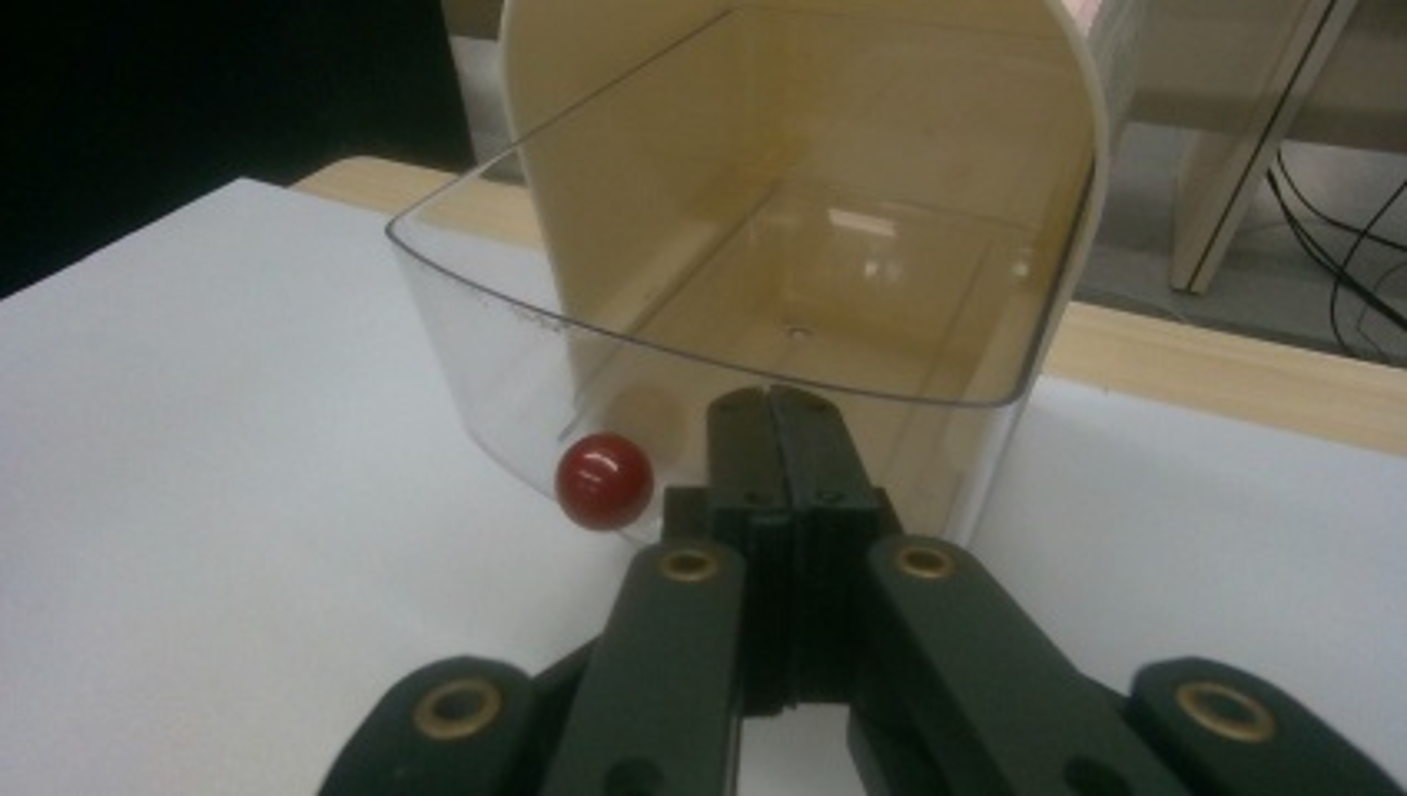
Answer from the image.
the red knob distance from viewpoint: 5.5 inches
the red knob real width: 0.8 inches
